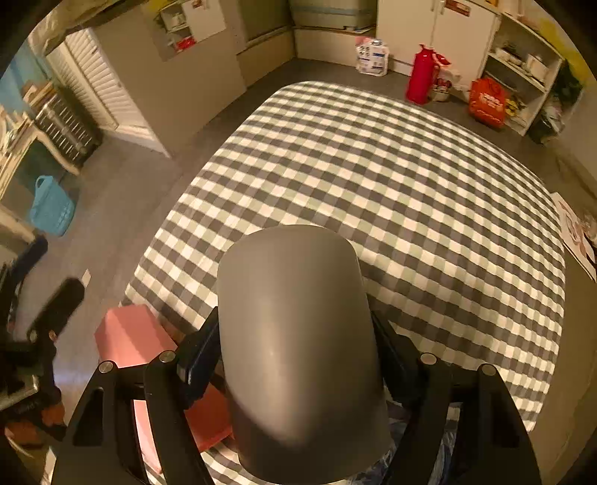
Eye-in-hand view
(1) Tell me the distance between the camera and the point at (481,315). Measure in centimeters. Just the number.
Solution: 12.3
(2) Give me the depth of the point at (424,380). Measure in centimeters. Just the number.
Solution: 6.3
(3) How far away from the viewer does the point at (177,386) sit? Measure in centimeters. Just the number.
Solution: 6.3
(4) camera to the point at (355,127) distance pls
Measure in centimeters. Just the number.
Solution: 19.5
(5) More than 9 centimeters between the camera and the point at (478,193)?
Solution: yes
